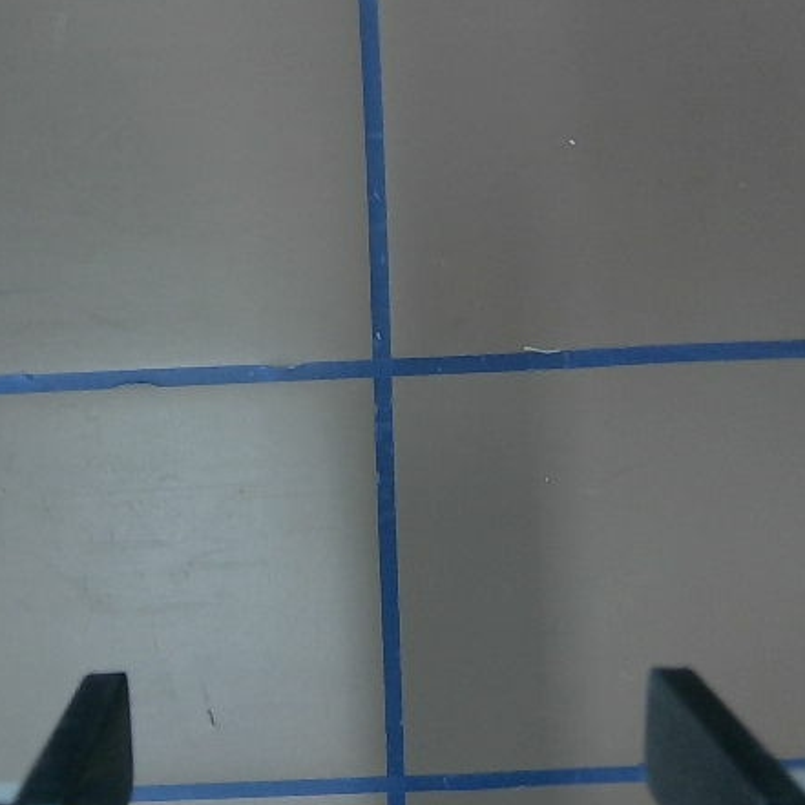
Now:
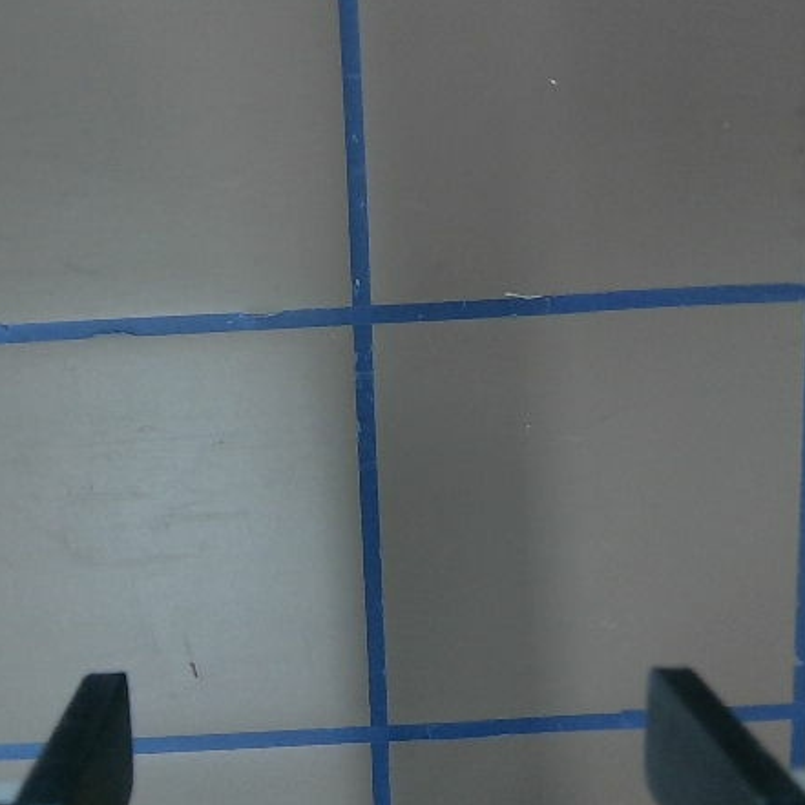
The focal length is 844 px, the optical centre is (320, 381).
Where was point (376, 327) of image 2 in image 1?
[396, 380]
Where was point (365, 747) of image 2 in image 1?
[382, 797]
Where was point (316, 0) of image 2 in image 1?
[340, 61]
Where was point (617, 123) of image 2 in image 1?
[636, 181]
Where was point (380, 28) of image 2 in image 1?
[402, 88]
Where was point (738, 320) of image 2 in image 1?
[755, 375]
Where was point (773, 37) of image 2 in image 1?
[789, 99]
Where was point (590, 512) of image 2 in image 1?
[608, 564]
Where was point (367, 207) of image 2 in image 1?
[388, 262]
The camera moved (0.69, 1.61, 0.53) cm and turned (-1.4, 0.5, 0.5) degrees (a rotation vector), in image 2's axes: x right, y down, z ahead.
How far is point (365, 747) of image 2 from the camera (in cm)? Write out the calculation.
Same point in image 1: (382, 797)
Lens distortion: small
Without the rotation = (382, 797) rotated by (1.4, -0.5, -0.5) degrees = (377, 771)
Parallax in y = 771 - 747 = 24 px
Pixels from centre = 771 - 381 = 390 px
Depth = (focal length × move down - pixels from centre × move ahead) / parallax = (844 × 1.61 - 390 × 0.53) / 24 = (1358.84 - 206.7) / 24 = 1152.14 / 24 = 48.0 cm
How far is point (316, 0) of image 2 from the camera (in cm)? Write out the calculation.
Same point in image 1: (340, 61)
Lens distortion: small
Without the rotation = (340, 61) rotated by (1.4, -0.5, -0.5) degrees = (330, 37)
Parallax in y = 37 - 0 = 37 px
Pixels from centre = 37 - 381 = -344 px
Depth = (focal length × move down - pixels from centre × move ahead) / parallax = (844 × 1.61 - (-344) × 0.53) / 37 = (1358.84 - (-182.32)) / 37 = 1541.16 / 37 = 41.7 cm
